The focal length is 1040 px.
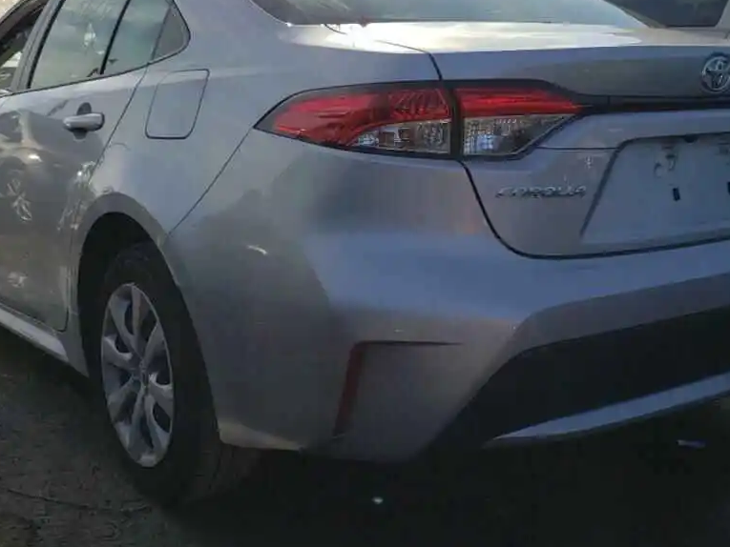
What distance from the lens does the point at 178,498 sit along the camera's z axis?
2774mm

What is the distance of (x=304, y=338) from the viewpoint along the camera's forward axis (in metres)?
2.21

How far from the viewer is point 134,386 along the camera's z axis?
2.96 m

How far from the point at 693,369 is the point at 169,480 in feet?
4.48

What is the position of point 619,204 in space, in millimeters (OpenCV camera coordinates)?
(556, -151, 2274)

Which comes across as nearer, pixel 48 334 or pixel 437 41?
pixel 437 41

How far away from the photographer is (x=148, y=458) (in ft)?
9.48

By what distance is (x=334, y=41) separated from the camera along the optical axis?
2.36 meters

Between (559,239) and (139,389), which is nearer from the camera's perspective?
(559,239)

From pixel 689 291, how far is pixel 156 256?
1.32 m

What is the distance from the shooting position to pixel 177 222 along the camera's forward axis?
253 cm

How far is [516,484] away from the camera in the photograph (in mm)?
3033

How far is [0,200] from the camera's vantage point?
3673 millimetres

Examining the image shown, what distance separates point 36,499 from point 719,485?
77.3 inches

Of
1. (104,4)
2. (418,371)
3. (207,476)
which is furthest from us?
(104,4)

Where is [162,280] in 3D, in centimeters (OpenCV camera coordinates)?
(-52, 2, 266)

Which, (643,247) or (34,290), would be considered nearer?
(643,247)

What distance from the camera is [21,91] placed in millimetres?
3691

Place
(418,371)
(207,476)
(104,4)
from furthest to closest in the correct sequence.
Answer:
1. (104,4)
2. (207,476)
3. (418,371)

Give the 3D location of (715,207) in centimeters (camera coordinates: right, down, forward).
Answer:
(82, -16, 245)

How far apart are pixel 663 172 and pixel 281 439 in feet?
3.45

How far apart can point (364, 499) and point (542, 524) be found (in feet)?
1.66

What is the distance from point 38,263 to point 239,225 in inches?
52.6
